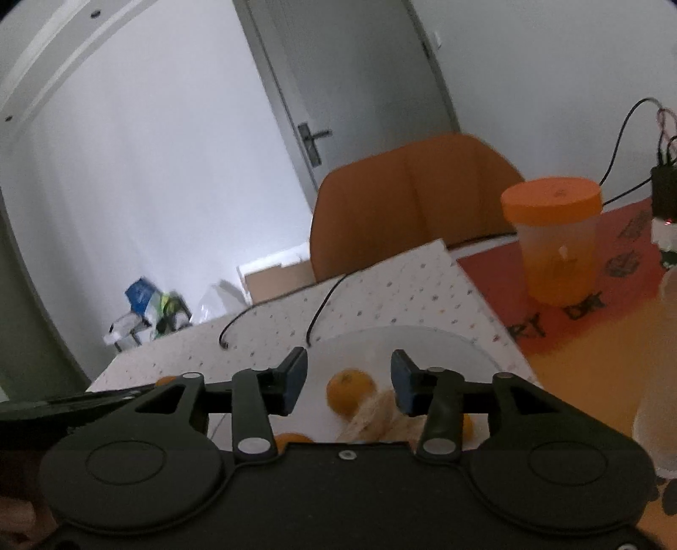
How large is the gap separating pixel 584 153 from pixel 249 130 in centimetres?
154.0

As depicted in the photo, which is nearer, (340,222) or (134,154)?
(340,222)

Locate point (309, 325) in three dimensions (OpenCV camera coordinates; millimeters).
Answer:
(-50, 58, 402)

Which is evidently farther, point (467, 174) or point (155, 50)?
point (155, 50)

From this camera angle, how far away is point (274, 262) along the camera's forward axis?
1.769 metres

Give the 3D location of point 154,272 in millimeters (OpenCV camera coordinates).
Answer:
(-1290, -50, 1824)

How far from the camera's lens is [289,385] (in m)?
0.103

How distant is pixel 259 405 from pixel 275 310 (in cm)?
41.7

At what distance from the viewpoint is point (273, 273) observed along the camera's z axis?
173.7 cm

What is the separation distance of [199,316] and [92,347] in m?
1.513

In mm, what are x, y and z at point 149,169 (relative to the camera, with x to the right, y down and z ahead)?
(-1219, -680, 1570)

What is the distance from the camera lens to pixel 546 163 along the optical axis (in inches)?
33.50

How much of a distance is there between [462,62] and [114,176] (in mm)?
2110

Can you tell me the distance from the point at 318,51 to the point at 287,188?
0.784 metres

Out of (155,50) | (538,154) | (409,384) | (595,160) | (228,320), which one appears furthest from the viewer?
(155,50)

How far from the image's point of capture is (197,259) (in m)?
1.789

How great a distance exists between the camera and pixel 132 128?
4.794 feet

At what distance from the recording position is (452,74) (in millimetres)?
1247

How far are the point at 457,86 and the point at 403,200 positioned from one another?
105.7cm

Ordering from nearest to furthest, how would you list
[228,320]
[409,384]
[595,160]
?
[409,384]
[228,320]
[595,160]

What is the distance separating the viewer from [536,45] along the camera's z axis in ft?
1.904

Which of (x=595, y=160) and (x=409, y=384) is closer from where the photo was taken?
(x=409, y=384)

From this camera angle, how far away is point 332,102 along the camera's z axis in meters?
1.449
